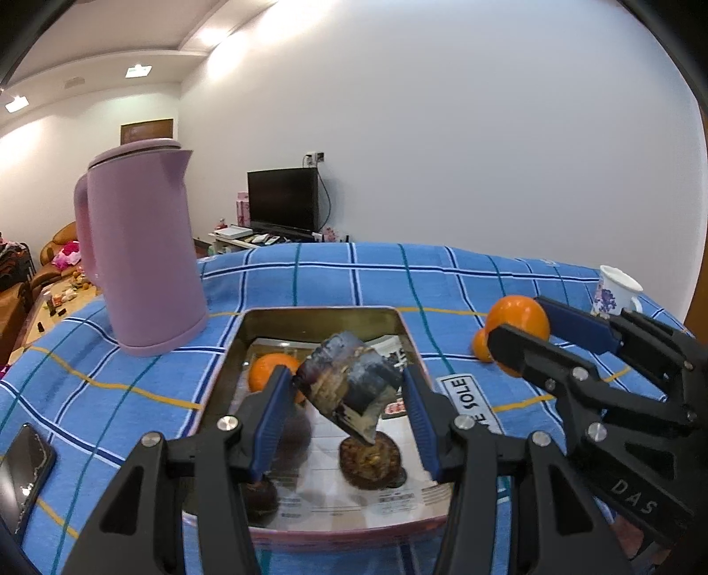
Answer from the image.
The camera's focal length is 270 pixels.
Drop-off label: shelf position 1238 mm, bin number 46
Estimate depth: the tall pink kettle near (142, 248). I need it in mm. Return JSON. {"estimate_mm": 206}
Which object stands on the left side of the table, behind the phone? A pink kettle
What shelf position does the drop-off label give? 1238 mm
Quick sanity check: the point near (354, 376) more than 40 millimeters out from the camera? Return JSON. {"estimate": true}
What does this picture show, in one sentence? A black gripper holds a small printed item over a paper-lined tray of fruit on a table with a blue plaid cloth.
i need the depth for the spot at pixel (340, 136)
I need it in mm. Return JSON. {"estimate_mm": 1491}
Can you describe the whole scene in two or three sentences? A table covered with a blue plaid cloth holds a pink kettle, a tray lined with printed paper, some orange fruit and a white cup. Black gripper parts fill the foreground, with a small printed item held above the tray. Behind the table are a plain pale wall, a dark screen and some brown seating on the left.
